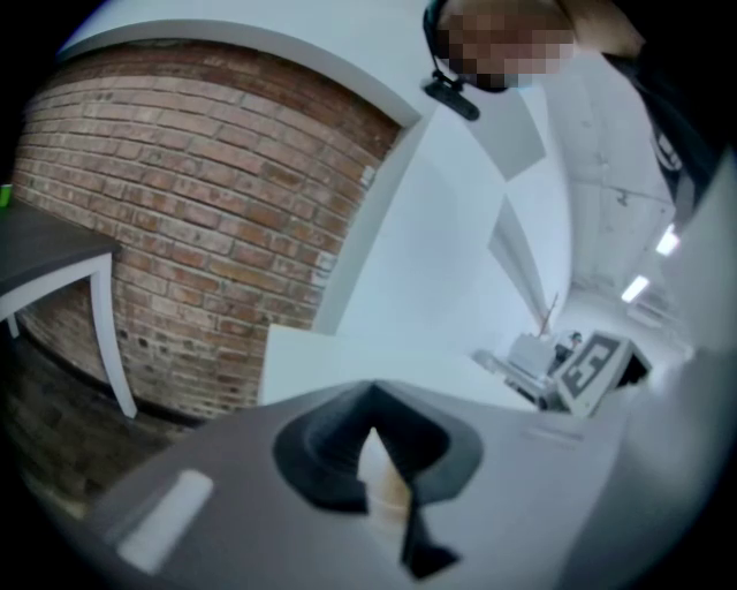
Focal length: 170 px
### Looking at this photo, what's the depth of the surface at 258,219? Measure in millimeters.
405 millimeters

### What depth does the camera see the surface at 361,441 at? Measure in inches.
3.4 inches

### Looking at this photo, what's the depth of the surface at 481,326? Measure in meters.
1.148 meters

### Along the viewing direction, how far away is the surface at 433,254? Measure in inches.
17.7 inches

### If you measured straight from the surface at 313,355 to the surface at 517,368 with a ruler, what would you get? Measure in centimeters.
147.4 centimeters

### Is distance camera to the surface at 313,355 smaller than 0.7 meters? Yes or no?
yes

